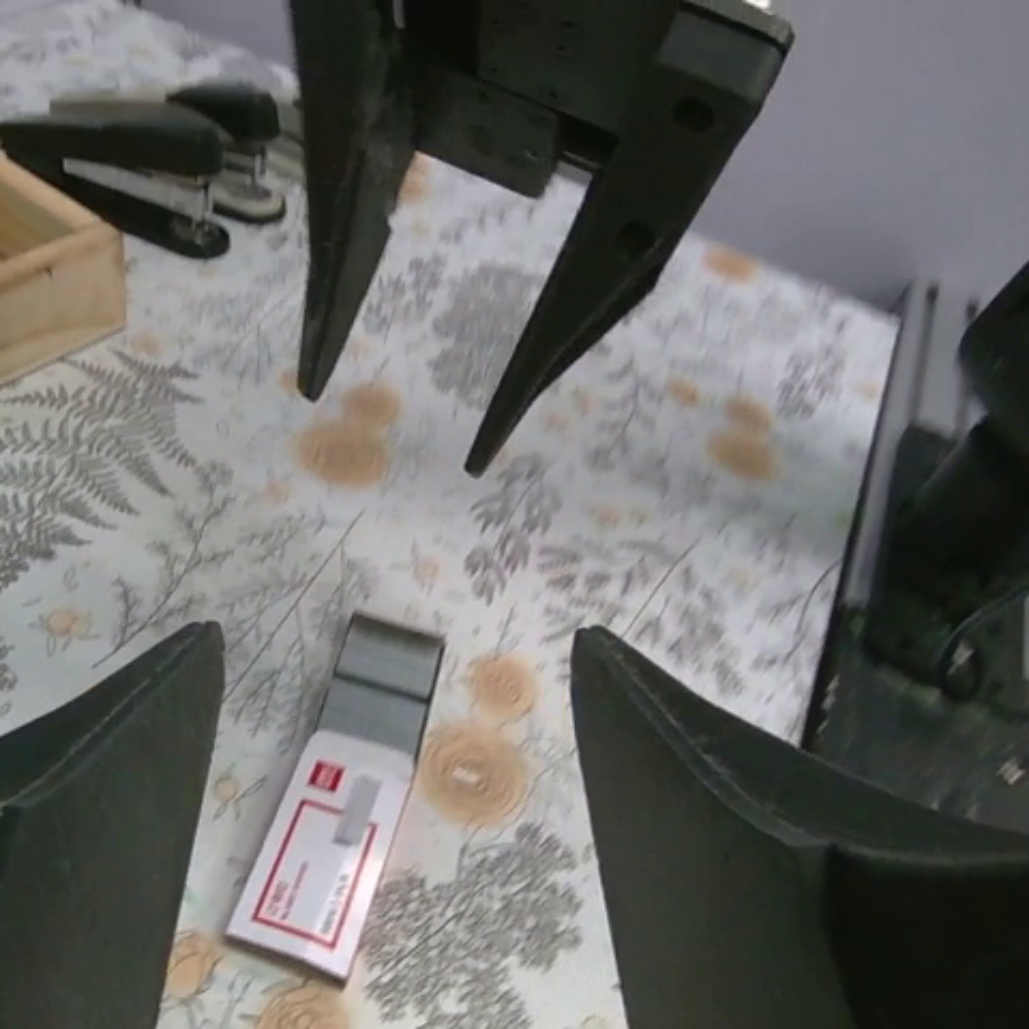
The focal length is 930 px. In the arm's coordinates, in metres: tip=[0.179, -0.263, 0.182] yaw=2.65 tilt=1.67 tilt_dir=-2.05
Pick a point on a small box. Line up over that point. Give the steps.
Small box: pixel (316, 877)
Where the gripper would land: (306, 1007)
Error right in the picture ≈ -0.001 m
Error up in the picture ≈ 0.034 m
Picture right, in the arm's axes = (cos(yaw), sin(yaw)) = (cos(2.65), sin(2.65)) = (-0.882, 0.472)
Picture up, in the arm's axes = (-sin(yaw), cos(yaw)) = (-0.472, -0.882)
Move = error right × picture right + error up × picture up = -0.001 × (-0.882, 0.472) + 0.034 × (-0.472, -0.882) = (-0.015, -0.030) m
New position = tip + move = (0.179, -0.263) + (-0.015, -0.030) = (0.164, -0.293) m
Length of the move = √((-0.015)² + (-0.030)²) = 0.034 m
Lined up to begin with (within 0.02 m)? 0.034 ≥ 0.02, so no
